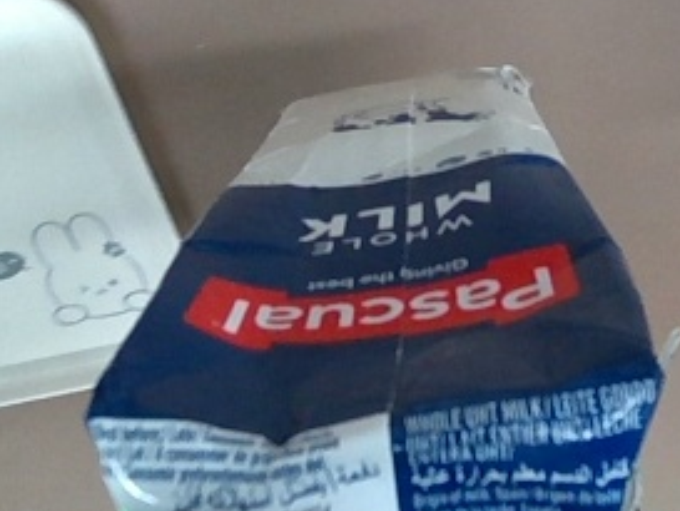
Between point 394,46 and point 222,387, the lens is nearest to point 222,387.
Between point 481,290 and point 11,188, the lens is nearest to point 481,290.
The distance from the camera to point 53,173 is 49.9 centimeters.
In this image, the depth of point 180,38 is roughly 46.3 centimeters.
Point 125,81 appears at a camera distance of 47.8 centimeters.
